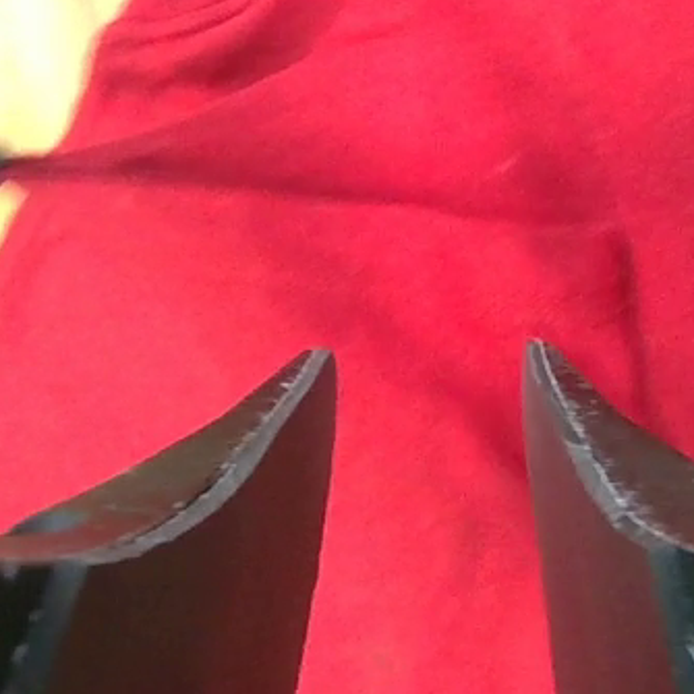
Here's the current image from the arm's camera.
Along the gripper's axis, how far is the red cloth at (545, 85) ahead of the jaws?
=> 10.8 centimetres
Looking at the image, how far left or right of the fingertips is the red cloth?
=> right: 3.2 centimetres
